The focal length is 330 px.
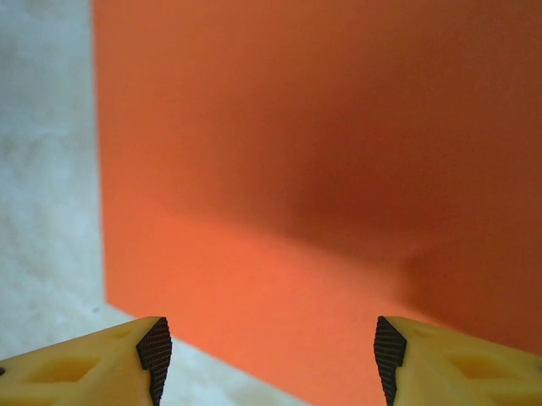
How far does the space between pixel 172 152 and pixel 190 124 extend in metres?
0.015

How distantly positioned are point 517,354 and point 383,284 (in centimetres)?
4.2

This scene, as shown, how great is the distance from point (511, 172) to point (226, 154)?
0.290ft

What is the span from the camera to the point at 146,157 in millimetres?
144

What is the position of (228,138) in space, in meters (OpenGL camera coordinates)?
(-0.016, 0.025, -0.122)

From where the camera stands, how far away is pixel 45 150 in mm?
180

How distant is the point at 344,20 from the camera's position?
9.5cm

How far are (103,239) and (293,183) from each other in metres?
0.113

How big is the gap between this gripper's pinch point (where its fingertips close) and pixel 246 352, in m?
0.054

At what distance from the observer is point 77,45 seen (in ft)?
0.494

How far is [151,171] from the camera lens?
0.144 meters

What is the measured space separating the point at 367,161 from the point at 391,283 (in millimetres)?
39

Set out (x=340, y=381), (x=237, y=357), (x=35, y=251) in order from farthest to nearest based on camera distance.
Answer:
(x=35, y=251) → (x=237, y=357) → (x=340, y=381)

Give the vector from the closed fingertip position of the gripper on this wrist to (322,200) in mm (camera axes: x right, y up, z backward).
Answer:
(16, 37, -17)

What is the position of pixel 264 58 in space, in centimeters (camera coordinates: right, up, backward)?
(-0.2, 4.9, -10.9)

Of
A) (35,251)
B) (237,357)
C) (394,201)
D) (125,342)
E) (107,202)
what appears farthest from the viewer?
(35,251)

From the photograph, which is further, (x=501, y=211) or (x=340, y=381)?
(x=340, y=381)

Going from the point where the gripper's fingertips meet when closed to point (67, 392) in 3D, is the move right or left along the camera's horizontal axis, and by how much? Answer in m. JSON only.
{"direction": "left", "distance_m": 0.036}

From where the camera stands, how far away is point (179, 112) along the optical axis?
13.0cm

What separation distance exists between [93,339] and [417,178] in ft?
0.305

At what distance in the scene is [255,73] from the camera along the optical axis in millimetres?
112

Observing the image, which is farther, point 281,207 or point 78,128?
point 78,128

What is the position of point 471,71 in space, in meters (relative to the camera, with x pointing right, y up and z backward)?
(0.051, 0.034, -0.084)

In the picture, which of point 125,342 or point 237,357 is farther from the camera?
point 237,357

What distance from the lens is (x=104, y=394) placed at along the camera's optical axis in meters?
0.060

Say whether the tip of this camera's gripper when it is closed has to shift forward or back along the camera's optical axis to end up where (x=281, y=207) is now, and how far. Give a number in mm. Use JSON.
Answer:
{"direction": "forward", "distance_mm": 24}

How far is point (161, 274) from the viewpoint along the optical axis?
0.155m
